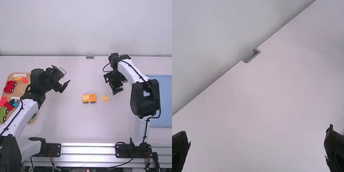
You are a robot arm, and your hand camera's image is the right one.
### Estimate the real-world distance between pixel column 237, row 47 and pixel column 268, row 25. [centimetres] Answer in JSON.
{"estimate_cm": 14.2}

### What's the z-distance of pixel column 237, row 47 from the camera (centimetres)? Answer in JSON.
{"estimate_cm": 46.7}

### What is the depth value of pixel column 279, row 47 (centimetres)? Answer in JSON.
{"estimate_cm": 46.1}

